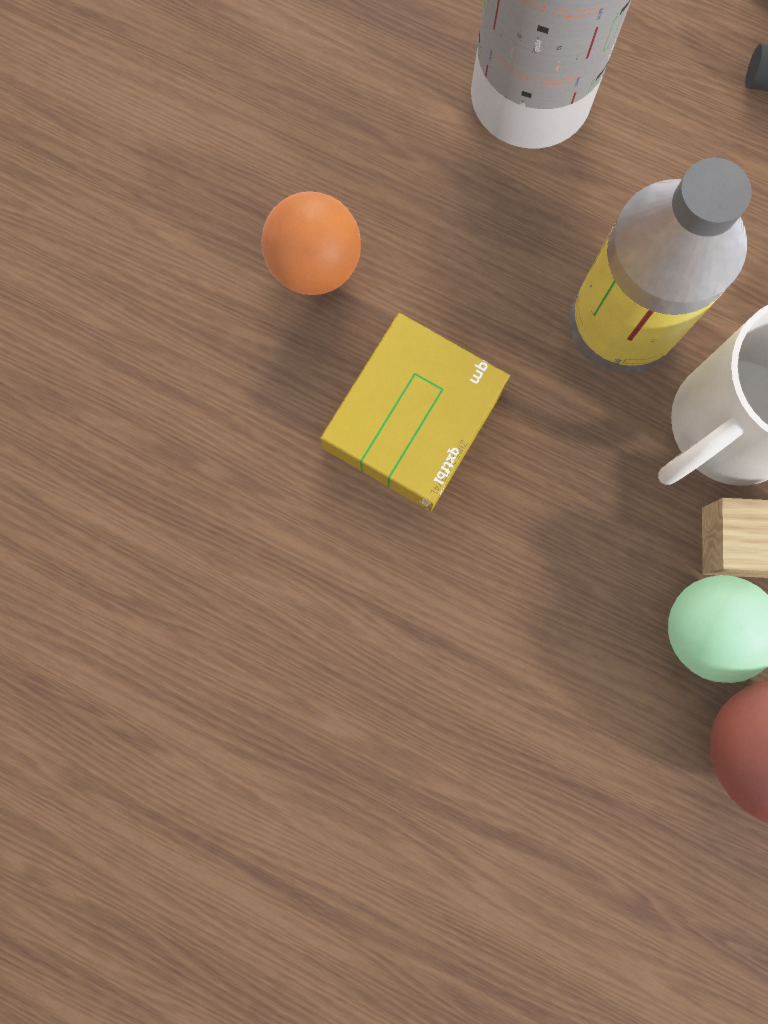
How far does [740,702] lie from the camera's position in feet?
1.487

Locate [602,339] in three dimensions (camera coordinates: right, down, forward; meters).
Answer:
(0.121, -0.096, 0.496)

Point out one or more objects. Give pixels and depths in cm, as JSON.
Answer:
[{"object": "ball", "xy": [721, 628], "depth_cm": 45.0}, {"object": "bottle", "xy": [662, 266], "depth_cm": 41.4}]

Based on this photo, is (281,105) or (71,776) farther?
(281,105)

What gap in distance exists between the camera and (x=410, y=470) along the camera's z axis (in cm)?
49.1

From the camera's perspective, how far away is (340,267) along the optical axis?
49.8 cm

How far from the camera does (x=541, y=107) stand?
51.2 cm

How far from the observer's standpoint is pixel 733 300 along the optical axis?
536mm

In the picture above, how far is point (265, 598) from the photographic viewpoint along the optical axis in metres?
0.507

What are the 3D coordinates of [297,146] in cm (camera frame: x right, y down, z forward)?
(-5.4, -22.6, 55.3)

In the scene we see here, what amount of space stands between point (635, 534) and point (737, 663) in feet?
0.311

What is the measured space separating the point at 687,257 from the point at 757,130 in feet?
0.700

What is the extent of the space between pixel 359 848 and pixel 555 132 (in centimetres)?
43.1

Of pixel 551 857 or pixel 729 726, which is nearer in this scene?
pixel 729 726

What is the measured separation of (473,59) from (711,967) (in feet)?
1.794

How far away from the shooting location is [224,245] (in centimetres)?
54.2

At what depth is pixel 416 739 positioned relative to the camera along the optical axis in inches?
19.46

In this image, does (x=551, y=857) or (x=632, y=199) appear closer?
(x=632, y=199)
